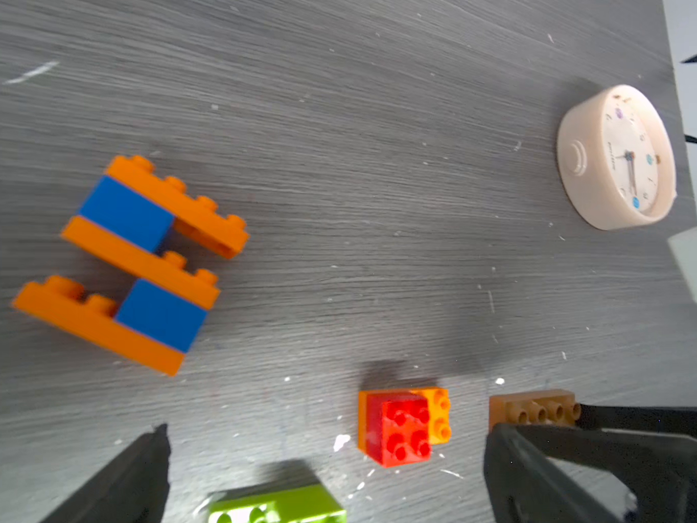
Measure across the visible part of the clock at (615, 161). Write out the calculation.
Physical size ≈ 12.0 cm
Edge pixels: (592, 96), (638, 225)
Size in the image = √((638 − 592)² + (225 − 96)²) = 137 px
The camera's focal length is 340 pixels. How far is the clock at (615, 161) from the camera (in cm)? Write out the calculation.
Distance = focal length × physical size / size in the image = 340 × 12.0 / 137 = 29.8 cm
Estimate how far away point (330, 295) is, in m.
0.214
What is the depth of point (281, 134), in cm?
21.4
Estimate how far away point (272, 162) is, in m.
0.209
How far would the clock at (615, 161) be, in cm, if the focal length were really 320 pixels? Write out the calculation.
Distance = focal length × physical size / size in the image = 320 × 12.0 / 137 = 28.0 cm
